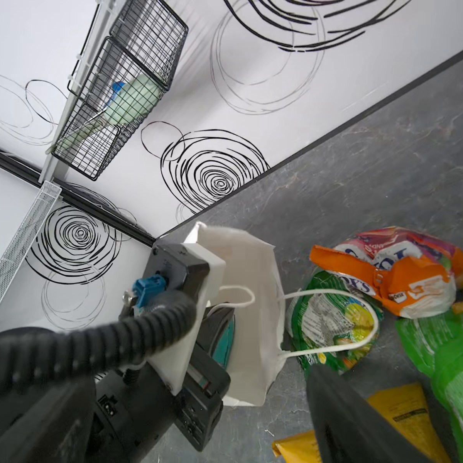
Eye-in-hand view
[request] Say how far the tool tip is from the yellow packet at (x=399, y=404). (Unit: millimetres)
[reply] roughly 233 mm
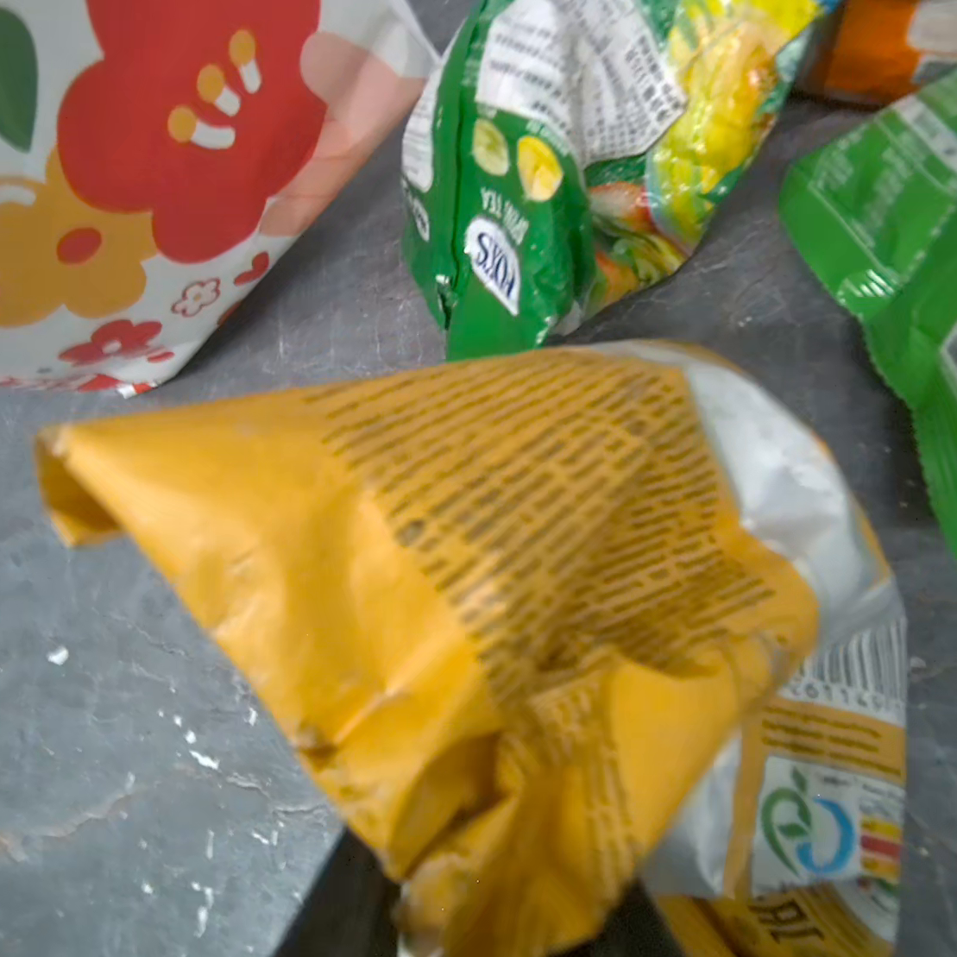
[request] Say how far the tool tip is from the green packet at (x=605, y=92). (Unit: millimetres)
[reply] roughly 150 mm
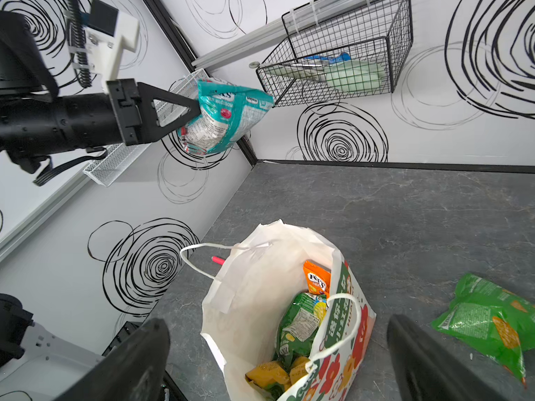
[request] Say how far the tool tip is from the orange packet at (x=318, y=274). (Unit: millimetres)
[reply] roughly 355 mm
